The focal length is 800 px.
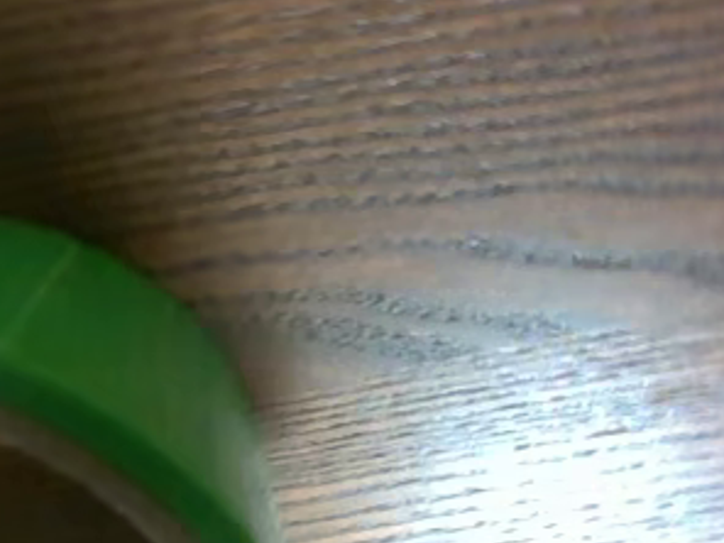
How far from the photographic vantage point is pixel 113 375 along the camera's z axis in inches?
2.60

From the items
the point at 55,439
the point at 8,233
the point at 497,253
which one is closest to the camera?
the point at 55,439

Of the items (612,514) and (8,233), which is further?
(612,514)

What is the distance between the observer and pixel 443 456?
124 mm

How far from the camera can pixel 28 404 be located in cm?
5.6

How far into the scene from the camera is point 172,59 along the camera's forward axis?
10.1 cm

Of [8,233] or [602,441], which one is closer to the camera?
[8,233]

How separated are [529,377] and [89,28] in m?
0.079

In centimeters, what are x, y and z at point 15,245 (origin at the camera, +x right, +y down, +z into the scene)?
(-4.1, -0.3, 9.0)

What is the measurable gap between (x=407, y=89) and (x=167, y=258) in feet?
0.127

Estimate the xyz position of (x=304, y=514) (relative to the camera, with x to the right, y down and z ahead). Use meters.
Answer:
(-0.009, 0.037, 0.121)

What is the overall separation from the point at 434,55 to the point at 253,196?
0.029 metres

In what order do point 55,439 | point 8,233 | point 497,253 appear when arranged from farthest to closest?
point 497,253 > point 8,233 > point 55,439

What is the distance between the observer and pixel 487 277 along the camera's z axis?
11.8 centimetres

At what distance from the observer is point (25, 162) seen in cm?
10.0

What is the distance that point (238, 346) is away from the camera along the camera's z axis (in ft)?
0.368

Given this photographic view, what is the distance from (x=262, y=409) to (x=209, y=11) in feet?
0.181

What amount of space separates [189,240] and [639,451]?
0.250ft

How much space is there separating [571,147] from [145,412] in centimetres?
7.5

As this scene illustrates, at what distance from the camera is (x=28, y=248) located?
9.0 centimetres

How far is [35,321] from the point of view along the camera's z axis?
67mm

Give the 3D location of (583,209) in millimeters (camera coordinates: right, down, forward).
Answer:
(29, -8, 119)

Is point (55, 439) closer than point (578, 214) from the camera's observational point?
Yes
